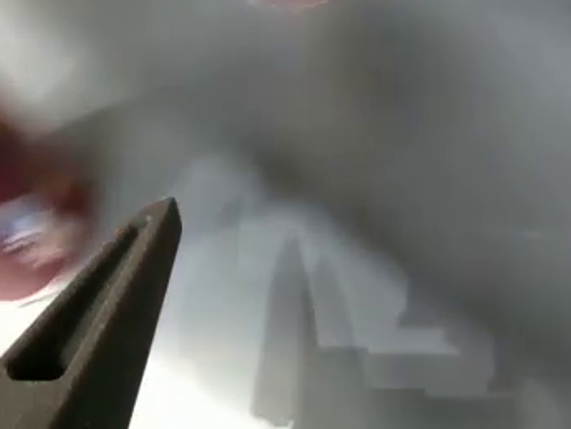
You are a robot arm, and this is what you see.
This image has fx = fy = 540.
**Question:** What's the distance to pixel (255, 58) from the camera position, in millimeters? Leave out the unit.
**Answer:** 275

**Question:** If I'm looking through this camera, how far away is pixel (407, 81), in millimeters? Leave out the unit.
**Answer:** 262

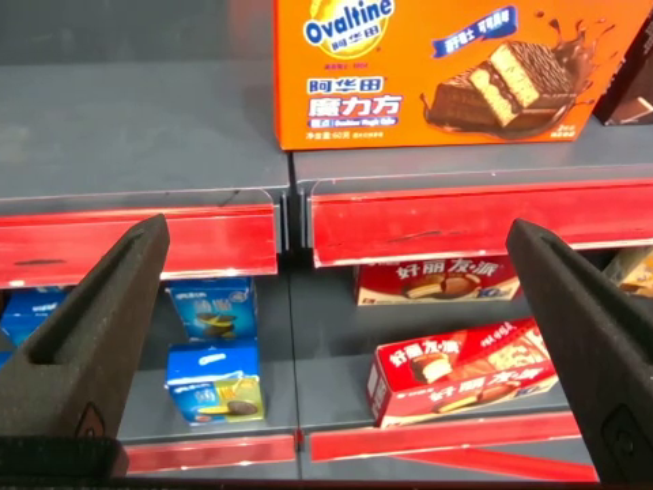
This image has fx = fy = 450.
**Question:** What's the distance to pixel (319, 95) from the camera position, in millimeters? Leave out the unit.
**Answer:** 225

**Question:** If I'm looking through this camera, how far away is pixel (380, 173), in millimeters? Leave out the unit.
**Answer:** 243

